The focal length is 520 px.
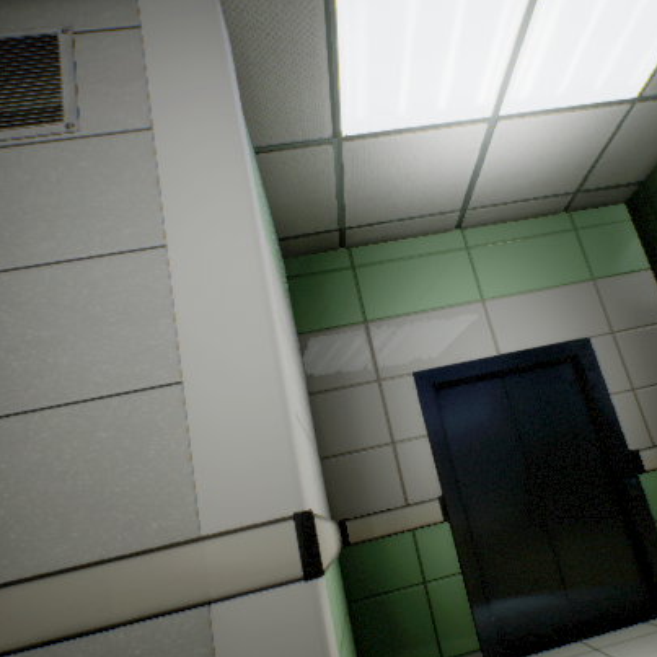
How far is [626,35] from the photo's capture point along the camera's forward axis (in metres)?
2.80

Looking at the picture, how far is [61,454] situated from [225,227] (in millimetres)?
867

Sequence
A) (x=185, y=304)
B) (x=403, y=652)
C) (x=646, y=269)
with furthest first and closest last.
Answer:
(x=646, y=269) → (x=403, y=652) → (x=185, y=304)

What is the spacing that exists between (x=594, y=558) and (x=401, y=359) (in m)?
2.09

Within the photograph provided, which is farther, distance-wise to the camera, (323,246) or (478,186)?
(323,246)

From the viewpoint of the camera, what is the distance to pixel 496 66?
2.89 metres

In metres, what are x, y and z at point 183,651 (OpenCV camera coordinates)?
(-0.38, 0.88, 1.42)

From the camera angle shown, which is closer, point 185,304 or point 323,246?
point 185,304

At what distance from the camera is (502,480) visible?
12.4 ft

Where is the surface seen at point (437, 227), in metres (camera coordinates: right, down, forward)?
(0.95, -0.84, 4.38)

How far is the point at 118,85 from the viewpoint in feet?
7.02

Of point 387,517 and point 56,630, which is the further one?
point 387,517

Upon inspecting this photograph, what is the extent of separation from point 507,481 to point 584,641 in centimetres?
117

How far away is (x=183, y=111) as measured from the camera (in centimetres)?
206

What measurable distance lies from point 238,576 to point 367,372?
106 inches

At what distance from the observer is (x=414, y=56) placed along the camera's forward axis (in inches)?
109

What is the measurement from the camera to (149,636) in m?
1.44

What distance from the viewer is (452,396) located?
13.3 feet

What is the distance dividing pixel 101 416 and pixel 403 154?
256 centimetres

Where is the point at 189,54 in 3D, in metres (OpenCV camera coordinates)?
(-0.50, -1.03, 2.15)

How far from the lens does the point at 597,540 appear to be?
359 cm

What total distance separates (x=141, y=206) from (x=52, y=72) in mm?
670

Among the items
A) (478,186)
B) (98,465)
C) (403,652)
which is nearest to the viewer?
(98,465)
